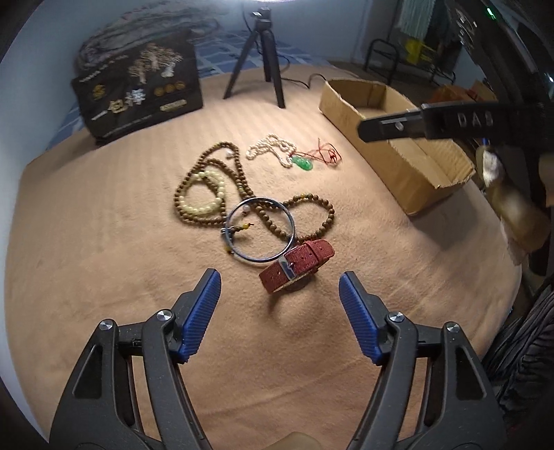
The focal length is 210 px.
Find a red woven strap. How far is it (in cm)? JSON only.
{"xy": [308, 257], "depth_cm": 14.9}
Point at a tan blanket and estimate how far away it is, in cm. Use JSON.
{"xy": [100, 245], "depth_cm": 18.8}
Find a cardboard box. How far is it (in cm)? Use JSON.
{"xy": [420, 172], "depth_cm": 19.2}
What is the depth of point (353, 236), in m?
0.220
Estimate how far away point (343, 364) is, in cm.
15.0
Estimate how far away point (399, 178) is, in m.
0.230
